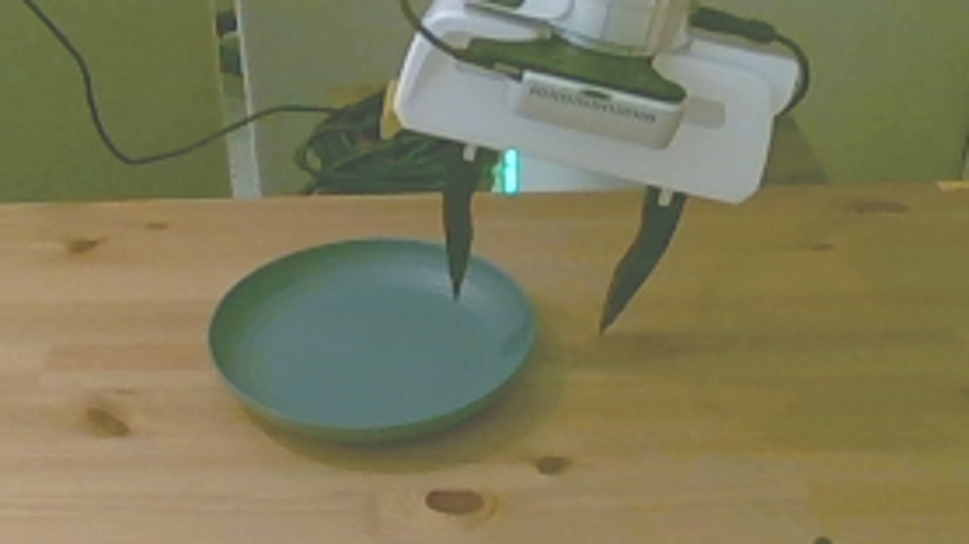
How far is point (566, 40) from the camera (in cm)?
68.9
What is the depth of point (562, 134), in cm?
71.6
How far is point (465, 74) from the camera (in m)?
0.709
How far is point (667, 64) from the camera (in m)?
0.689
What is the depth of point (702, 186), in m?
0.717
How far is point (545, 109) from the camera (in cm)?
71.1
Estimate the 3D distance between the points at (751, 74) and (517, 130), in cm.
12.2
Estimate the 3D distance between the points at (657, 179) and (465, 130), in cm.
10.5
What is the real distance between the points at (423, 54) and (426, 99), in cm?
2.7
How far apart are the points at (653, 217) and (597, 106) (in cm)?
7.3
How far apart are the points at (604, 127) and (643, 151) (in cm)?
2.4
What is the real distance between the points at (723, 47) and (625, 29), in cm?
6.7
